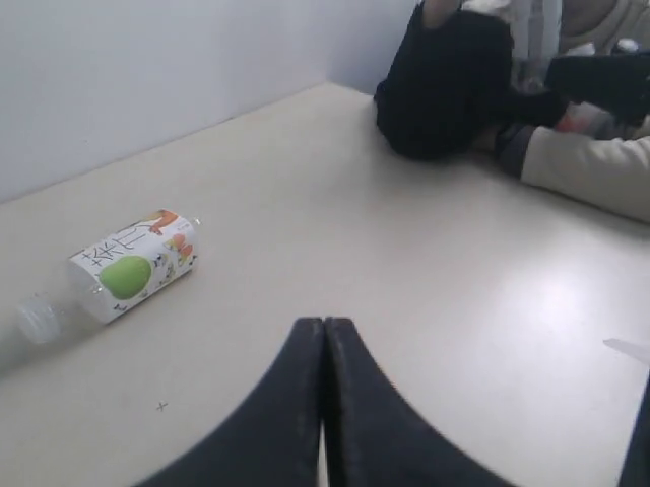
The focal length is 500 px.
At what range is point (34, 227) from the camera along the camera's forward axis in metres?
0.604

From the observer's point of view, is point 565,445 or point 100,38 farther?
point 100,38

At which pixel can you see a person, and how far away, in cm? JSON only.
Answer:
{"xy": [457, 82], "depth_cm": 74.1}

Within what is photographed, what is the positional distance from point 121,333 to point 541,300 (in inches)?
17.16

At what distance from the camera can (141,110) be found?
73.5 centimetres

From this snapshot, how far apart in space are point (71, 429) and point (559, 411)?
401 millimetres

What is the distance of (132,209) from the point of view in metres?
0.643

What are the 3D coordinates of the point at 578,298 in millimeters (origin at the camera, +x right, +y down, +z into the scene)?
(282, 86, 557)

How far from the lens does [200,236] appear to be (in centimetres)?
60.5

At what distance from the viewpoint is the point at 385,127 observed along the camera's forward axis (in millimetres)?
815

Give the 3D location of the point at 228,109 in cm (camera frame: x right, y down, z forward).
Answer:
(-16.6, -19.6, 87.5)

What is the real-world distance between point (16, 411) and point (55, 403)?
0.093 feet

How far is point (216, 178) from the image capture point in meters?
0.721

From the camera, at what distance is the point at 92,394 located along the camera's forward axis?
1.380 ft

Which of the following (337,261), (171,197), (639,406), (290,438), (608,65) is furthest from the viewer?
(171,197)

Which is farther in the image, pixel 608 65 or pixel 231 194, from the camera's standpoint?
pixel 231 194

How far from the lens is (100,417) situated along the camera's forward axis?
15.89 inches

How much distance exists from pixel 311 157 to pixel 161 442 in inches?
19.44
